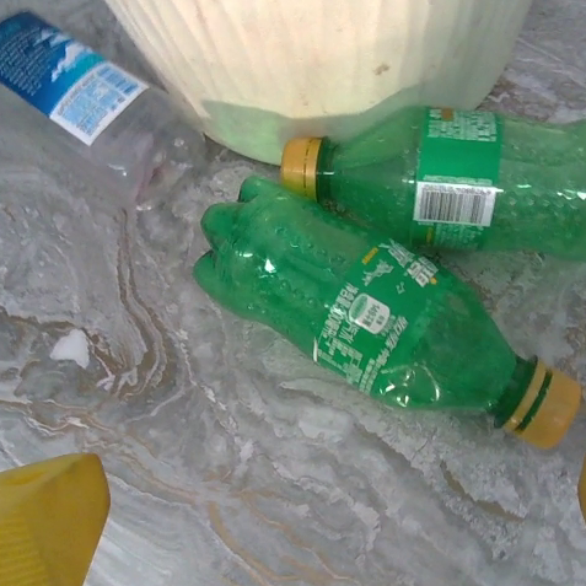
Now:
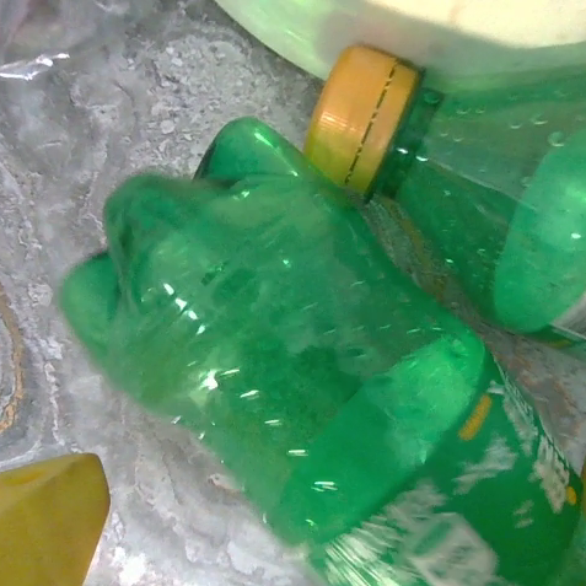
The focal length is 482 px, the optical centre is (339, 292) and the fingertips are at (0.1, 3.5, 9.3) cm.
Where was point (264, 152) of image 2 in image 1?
[260, 186]
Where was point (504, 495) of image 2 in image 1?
[388, 282]
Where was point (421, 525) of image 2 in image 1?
[351, 302]
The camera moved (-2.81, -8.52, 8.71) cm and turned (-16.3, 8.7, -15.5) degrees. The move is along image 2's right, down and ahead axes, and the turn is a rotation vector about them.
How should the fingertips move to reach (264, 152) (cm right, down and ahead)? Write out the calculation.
Same point in image 1: (260, 186)
Lens distortion: small
Corrected for the turn = (260, 186) rotated by (16.3, -8.7, 15.5) degrees = (225, -9)
Disparity in y = -9 - 152 = -161 px
Pixels from centre = -9 - 292 = -301 px
Depth = (focal length · move down - pixels from centre · move ahead) / disparity = (482 · (-8.52) - (-301) · 8.71) / (-161) = (-4106.64 - (-2621.71)) / (-161) = -1484.93 / (-161) = 9.2 cm
Right of the camera = (x - centre x) · depth / focal length = (264 - 339) · 9.2 / 482 = -1.4 cm
Down from the camera = (y - centre y) · depth / focal length = (152 - 292) · 9.2 / 482 = -2.7 cm
From the fingertips = (right, down, depth) - fingertips = (-1.4, -2.7, 9.2) - (0.1, 3.5, 9.3) = (-1.5, -6.2, -0.1) cm
Between the fingers? no
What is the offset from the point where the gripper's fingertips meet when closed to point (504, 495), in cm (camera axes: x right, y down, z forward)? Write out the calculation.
Same point in image 1: (388, 282)
Lens distortion: small
Corrected for the turn = (388, 282) rotated by (16.3, -8.7, 15.5) degrees = (336, 146)
Disparity in y = 146 - 495 = -349 px
Pixels from centre = 146 - 292 = -146 px
Depth = (focal length · move down - pixels from centre · move ahead) / disparity = (482 · (-8.52) - (-146) · 8.71) / (-349) = (-4106.64 - (-1271.66)) / (-349) = -2834.98 / (-349) = 8.1 cm
Right of the camera = (x - centre x) · depth / focal length = (504 - 339) · 8.1 / 482 = 2.8 cm
Down from the camera = (y - centre y) · depth / focal length = (495 - 292) · 8.1 / 482 = 3.4 cm
From the fingertips = (right, down, depth) - fingertips = (2.8, 3.4, 8.1) - (0.1, 3.5, 9.3) = (2.7, -0.1, -1.2) cm
Between the fingers? maybe
